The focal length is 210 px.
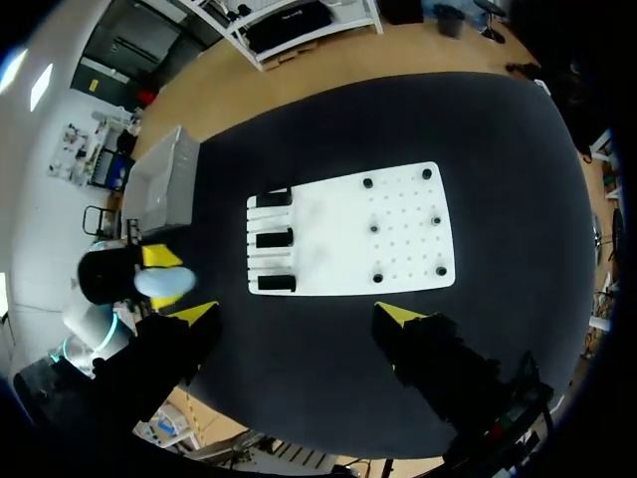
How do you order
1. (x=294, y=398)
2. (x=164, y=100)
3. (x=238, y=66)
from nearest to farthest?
(x=294, y=398), (x=238, y=66), (x=164, y=100)

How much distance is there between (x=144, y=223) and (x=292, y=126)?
555 mm

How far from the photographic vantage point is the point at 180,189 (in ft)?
1.295

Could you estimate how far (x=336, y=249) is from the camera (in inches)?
10.75

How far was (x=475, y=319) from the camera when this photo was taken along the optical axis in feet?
0.608

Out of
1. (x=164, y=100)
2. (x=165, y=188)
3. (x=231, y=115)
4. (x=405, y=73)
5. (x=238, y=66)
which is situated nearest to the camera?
(x=165, y=188)

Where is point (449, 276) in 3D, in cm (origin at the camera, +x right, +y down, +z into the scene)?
(17.5, 5.3, 20.8)

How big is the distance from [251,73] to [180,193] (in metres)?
1.899

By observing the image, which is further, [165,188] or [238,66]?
[238,66]

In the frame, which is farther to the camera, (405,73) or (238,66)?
(238,66)

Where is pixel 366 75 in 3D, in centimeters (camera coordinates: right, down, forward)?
(41.6, -106.1, 108.4)

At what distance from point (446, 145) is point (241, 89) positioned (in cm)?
199.6

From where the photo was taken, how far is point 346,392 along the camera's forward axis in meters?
0.240

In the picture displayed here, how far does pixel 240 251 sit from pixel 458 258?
1.078 ft

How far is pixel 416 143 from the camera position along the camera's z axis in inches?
9.66

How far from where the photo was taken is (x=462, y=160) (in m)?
0.215

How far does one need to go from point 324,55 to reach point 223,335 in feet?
6.180

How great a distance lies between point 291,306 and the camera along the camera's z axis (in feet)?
0.967

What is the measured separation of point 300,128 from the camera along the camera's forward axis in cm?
32.9

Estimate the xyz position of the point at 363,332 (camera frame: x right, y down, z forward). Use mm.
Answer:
(77, 130, 247)

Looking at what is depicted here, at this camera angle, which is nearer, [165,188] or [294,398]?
[294,398]

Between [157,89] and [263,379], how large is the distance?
479.0 centimetres

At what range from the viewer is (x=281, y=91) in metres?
1.367
